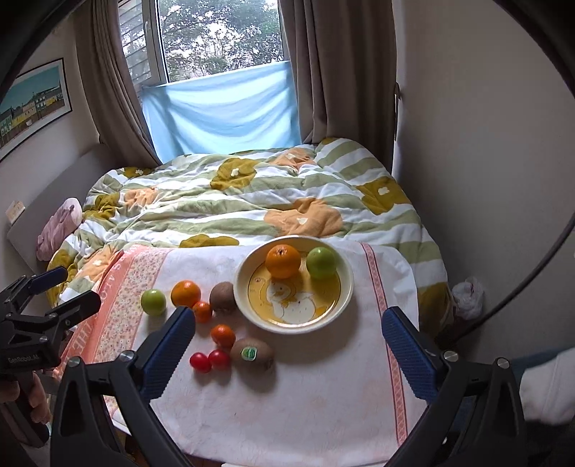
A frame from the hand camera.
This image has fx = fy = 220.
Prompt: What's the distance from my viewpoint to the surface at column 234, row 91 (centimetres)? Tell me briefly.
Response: Around 118.5 cm.

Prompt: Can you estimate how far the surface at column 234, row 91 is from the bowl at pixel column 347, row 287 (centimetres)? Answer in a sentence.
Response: That's roughly 146.8 cm.

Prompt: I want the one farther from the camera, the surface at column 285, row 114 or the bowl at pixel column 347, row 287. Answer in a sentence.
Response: It would be the surface at column 285, row 114.

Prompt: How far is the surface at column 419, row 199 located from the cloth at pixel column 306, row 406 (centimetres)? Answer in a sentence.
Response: That's roughly 115.7 cm.

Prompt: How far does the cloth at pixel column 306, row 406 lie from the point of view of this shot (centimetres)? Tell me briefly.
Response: Around 24.2 cm.

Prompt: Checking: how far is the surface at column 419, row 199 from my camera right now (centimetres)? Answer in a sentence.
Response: Its depth is about 103.5 cm.

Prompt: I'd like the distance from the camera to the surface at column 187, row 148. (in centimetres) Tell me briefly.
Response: Estimated at 144.3 cm.

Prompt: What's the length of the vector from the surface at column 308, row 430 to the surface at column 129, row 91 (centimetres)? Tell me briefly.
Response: About 188.9 cm, straight-line.

